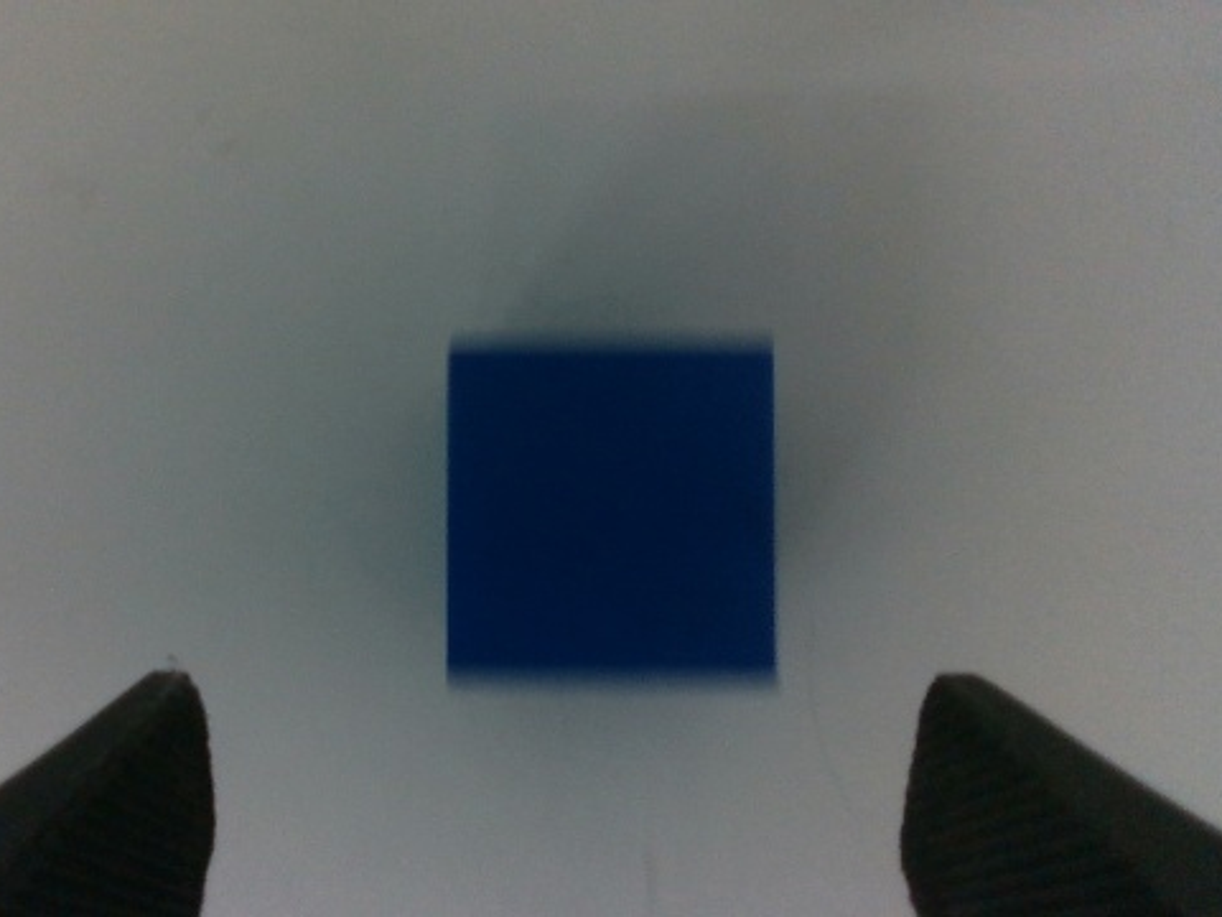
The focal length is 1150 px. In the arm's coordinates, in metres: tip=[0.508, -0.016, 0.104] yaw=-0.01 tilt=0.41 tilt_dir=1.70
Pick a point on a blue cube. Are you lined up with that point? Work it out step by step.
Blue cube: pixel (609, 513)
Spot straight below the gripper: (559, 687)
Gap right in the picture ≈ 0.008 m
Gap up in the picture ≈ 0.026 m
Picture right, in the arm's axes = (cos(yaw), sin(yaw)) = (cos(-0.01), sin(-0.01)) = (1.000, -0.010)
Picture up, in the arm's axes = (-sin(yaw), cos(yaw)) = (0.010, 1.000)
Move = gap right · picture right + gap up · picture up = 0.008 · (1.000, -0.010) + 0.026 · (0.010, 1.000) = (0.008, 0.026) m
Goal = tip + move = (0.508, -0.016) + (0.008, 0.026) = (0.516, 0.010) m
Length of the move = √(0.008² + 0.026²) = 0.027 m
Lined up (within 0.02 m)? 0.027 ≥ 0.02, so no
